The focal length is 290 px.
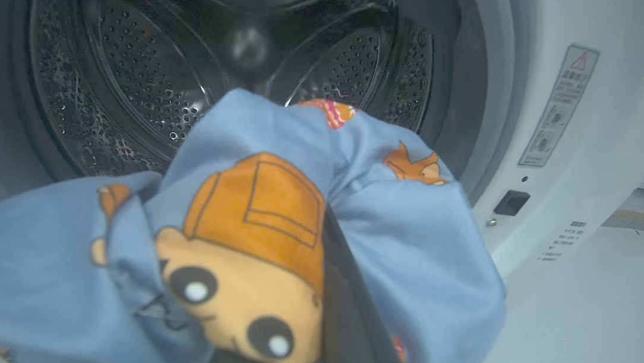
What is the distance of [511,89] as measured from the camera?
160mm

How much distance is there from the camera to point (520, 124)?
17.8 cm

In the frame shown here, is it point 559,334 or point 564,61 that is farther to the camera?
point 559,334

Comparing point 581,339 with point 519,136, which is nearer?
point 519,136

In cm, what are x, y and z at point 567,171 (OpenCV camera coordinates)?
(16.9, -0.7, 20.4)

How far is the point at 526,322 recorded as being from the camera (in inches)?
32.20

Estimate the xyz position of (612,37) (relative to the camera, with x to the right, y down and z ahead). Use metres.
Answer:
(0.154, -0.076, 0.150)

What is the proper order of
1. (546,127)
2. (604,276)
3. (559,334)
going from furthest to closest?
(604,276), (559,334), (546,127)

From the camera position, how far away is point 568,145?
19.3cm

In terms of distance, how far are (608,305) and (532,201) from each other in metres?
1.159

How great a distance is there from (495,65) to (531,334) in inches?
36.37

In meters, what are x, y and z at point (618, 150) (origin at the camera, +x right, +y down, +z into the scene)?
(0.187, -0.020, 0.184)

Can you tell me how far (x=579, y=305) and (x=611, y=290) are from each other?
0.214 m

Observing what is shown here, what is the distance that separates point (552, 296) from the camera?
91.9cm

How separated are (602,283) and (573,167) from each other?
1227mm

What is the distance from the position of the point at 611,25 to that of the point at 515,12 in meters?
0.059

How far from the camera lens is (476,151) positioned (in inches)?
7.22

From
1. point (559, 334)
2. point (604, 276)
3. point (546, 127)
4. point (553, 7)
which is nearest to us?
point (553, 7)

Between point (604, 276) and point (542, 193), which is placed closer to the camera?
point (542, 193)

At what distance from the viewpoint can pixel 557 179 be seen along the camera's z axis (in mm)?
209

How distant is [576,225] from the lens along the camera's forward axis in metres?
0.225

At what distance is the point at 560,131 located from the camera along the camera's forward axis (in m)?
0.186

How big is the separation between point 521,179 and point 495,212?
0.103ft
